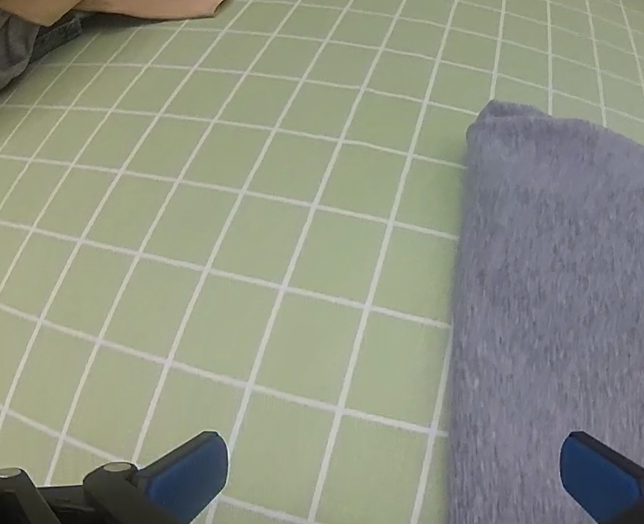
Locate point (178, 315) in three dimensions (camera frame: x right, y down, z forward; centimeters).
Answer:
(-6.5, 2.3, 22.3)

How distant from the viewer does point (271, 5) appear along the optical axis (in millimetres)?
363

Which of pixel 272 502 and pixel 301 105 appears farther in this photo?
pixel 301 105

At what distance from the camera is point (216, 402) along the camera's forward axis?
7.93 inches

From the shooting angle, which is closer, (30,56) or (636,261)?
(636,261)

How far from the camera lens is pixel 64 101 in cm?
31.4

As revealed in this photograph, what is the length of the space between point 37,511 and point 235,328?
14.7cm

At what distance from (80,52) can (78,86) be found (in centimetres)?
5.1

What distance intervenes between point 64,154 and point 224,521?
0.235 meters

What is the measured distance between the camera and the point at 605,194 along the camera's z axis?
0.232 m

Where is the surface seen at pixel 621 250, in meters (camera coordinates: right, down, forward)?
(0.144, -0.009, 0.216)

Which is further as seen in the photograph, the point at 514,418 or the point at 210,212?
the point at 210,212

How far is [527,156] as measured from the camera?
0.799 feet

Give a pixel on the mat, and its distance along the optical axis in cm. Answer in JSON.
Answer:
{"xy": [191, 231], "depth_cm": 24.7}

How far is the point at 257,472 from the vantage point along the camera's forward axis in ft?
0.608

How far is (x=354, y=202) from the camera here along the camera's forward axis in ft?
0.828

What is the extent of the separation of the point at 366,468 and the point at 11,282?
0.678ft

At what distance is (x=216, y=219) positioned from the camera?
9.84 inches
